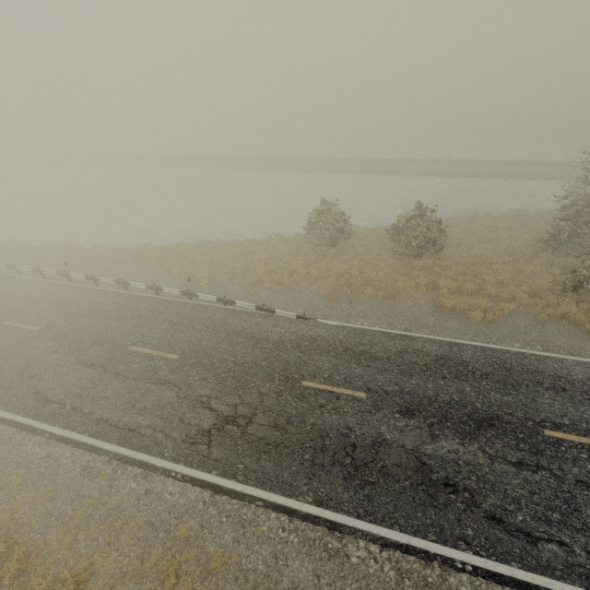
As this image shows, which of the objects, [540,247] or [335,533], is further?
[540,247]

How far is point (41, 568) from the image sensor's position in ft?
22.2

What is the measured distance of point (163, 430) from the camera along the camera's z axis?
936cm

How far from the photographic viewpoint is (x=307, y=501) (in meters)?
7.65

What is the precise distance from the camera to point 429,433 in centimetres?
884

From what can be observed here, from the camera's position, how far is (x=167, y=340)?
12641mm

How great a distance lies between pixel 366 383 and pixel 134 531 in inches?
304

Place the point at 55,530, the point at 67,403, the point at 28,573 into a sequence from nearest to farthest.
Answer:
the point at 28,573 → the point at 55,530 → the point at 67,403

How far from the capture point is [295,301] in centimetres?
1497

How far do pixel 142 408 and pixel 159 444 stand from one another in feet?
5.31

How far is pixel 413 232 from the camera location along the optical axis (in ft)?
54.3

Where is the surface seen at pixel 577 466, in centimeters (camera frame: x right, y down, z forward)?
(759, 462, 793)

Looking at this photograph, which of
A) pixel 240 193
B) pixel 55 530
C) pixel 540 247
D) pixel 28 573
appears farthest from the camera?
pixel 240 193

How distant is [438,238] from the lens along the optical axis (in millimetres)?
17234

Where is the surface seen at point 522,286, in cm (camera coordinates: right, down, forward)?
(1194, -46, 1550)

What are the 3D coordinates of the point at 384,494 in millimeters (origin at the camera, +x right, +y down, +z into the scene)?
(2333, 5180, 7656)

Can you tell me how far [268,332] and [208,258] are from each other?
8.52 m

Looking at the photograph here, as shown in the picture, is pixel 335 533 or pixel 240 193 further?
pixel 240 193

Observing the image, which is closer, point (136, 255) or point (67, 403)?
point (67, 403)

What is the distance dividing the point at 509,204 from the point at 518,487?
1006 inches

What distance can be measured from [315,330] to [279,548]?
24.5 ft
